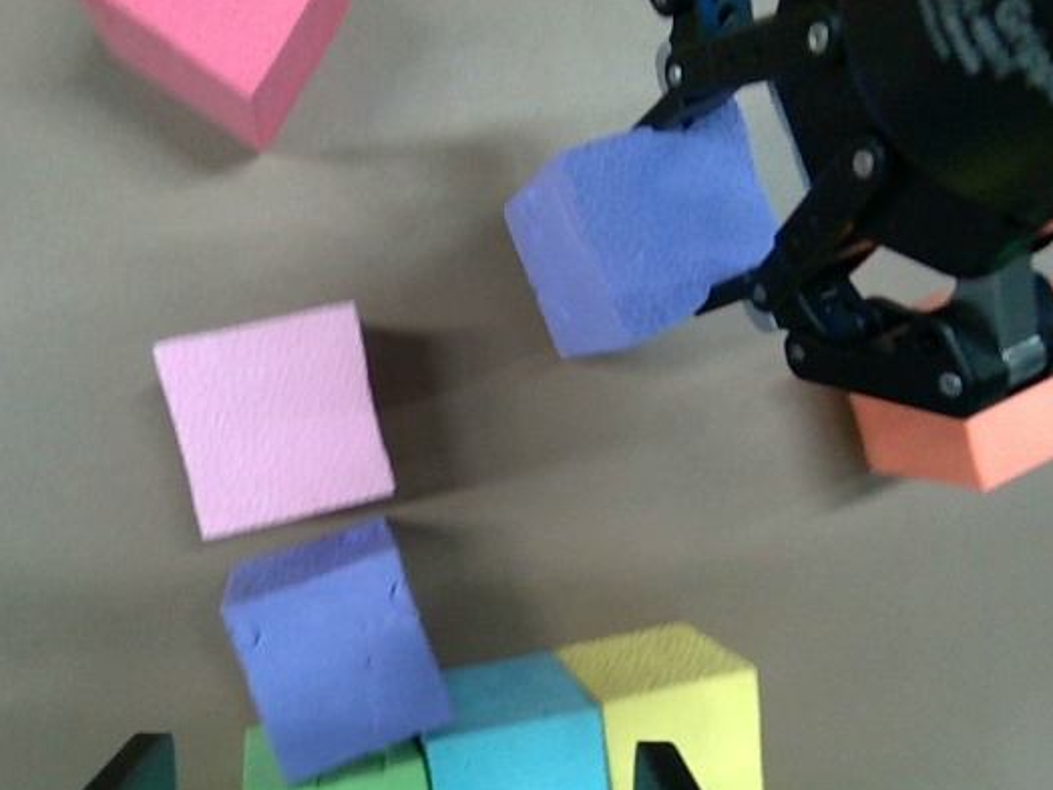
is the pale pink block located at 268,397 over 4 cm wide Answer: Yep.
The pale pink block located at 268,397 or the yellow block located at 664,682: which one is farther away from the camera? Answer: The yellow block.
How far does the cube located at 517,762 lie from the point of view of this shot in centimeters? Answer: 26.5 cm.
